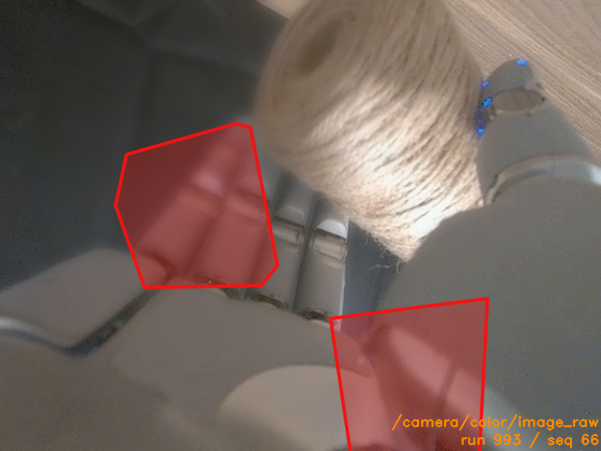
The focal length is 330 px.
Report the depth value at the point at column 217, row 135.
Depth: 43.0 cm.
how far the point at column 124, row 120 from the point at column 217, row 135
The distance is about 11.4 cm.
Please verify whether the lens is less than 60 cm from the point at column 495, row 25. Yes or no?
Yes
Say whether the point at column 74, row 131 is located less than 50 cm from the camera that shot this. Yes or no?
Yes
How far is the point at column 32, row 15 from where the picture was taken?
36.5 cm from the camera.
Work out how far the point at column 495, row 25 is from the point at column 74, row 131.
Roughly 49.6 cm.
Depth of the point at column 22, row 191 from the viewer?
Around 37.3 cm.
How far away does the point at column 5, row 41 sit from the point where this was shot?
About 35.9 cm.
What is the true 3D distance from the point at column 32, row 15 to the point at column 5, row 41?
4.2 cm
